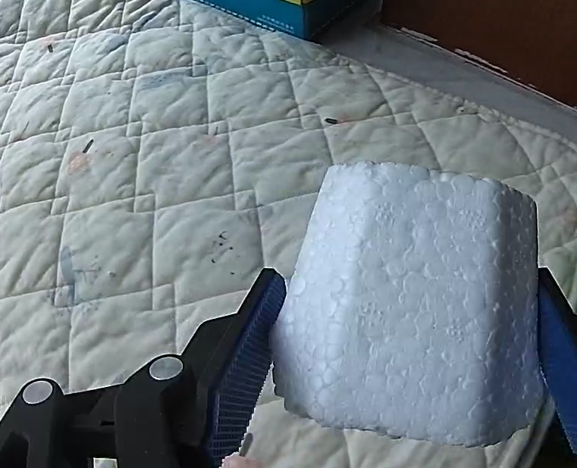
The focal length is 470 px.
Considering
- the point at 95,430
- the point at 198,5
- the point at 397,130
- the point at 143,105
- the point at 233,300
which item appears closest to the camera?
the point at 95,430

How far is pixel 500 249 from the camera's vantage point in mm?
97

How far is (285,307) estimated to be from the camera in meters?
0.112

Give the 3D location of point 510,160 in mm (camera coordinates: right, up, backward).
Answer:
(177, 56, -340)

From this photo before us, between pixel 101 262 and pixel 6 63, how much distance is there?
315 mm

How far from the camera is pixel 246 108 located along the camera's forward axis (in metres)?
0.387

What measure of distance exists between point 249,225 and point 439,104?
196 millimetres

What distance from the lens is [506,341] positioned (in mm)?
91

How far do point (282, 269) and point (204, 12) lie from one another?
32.0cm

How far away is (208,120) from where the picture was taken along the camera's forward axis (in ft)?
1.271

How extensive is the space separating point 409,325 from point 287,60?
0.372m

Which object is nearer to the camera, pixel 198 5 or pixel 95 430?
pixel 95 430

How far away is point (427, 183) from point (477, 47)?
14.67 inches

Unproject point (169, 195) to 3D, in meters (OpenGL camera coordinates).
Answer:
(-0.091, 0.027, -0.346)

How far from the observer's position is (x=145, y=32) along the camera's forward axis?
455mm

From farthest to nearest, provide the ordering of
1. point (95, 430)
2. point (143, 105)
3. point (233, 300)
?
point (143, 105) → point (233, 300) → point (95, 430)

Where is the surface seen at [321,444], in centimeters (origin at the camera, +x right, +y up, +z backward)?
(1.3, -12.1, -24.9)

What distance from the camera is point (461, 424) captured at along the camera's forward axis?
86 mm

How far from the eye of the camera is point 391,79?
398 millimetres

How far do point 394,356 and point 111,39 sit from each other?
47.8 cm

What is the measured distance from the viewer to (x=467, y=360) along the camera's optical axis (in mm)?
90

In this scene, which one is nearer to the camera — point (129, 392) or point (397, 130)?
point (129, 392)

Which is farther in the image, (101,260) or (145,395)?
(101,260)
